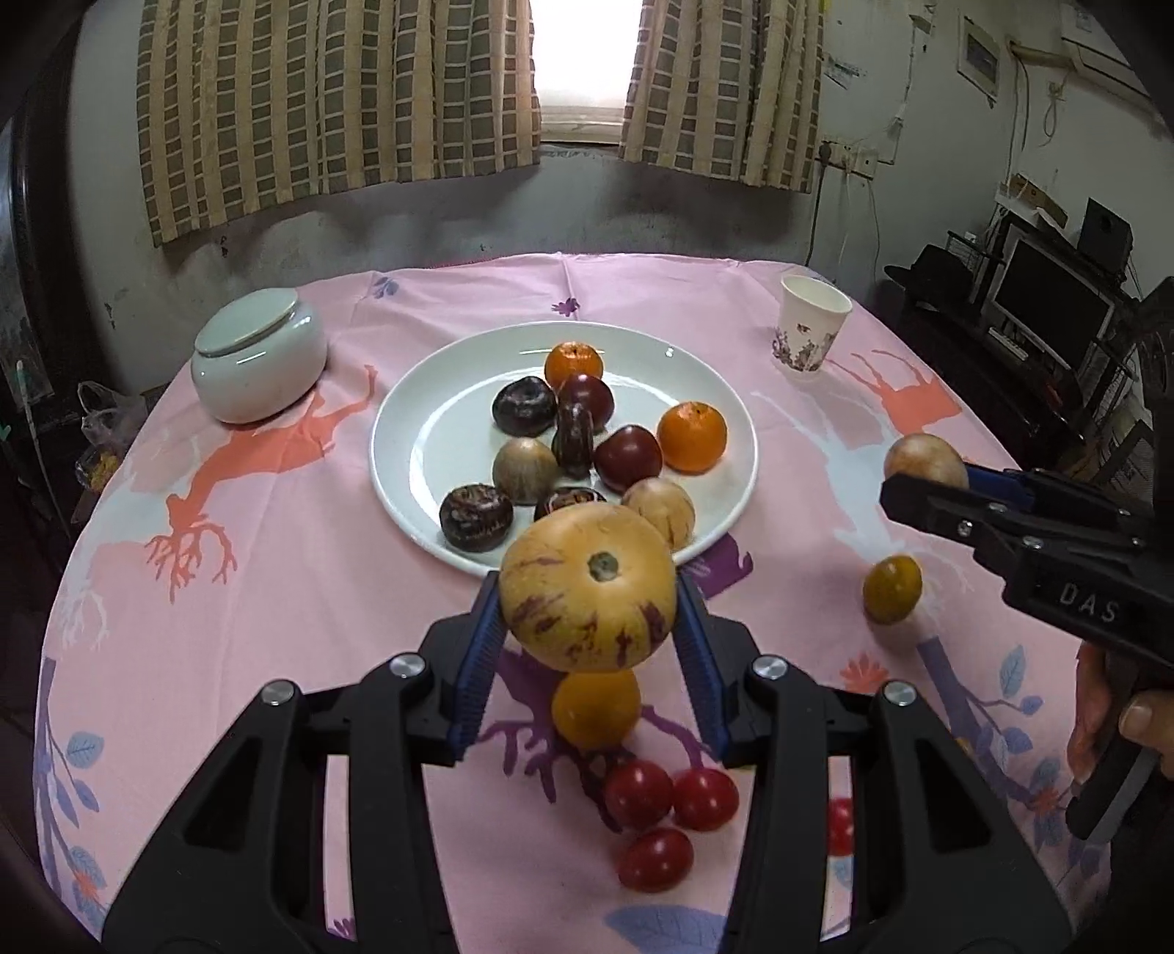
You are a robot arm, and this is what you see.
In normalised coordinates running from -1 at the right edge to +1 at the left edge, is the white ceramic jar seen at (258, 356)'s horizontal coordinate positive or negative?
positive
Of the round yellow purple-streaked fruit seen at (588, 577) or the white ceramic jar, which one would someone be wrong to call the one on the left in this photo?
the round yellow purple-streaked fruit
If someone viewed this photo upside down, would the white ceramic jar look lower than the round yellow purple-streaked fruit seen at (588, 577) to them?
yes
